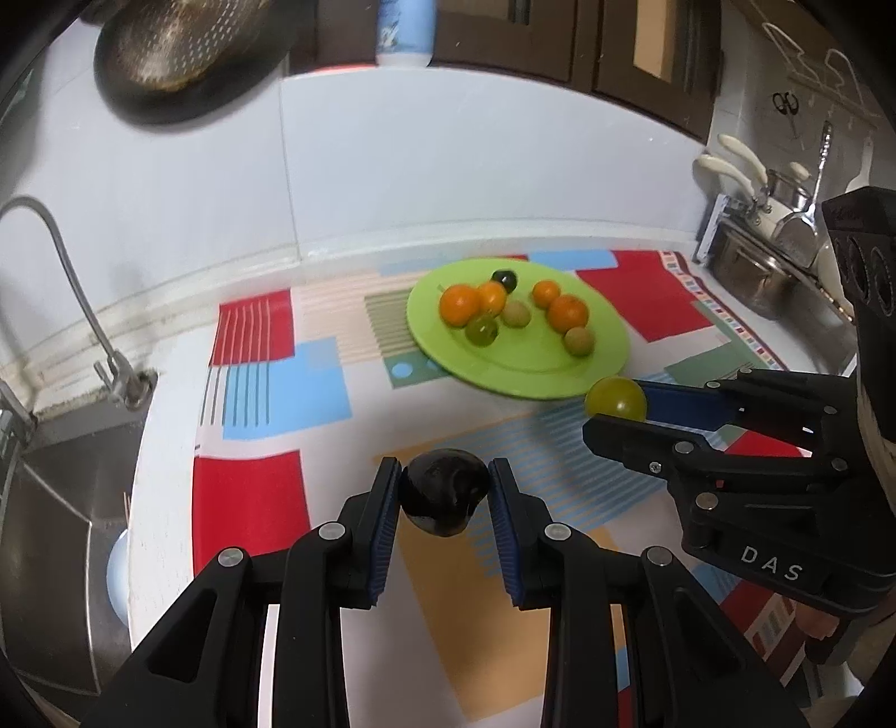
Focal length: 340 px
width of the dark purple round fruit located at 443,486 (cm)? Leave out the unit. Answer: 2.5
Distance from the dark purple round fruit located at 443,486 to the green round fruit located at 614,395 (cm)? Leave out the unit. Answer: 8.0
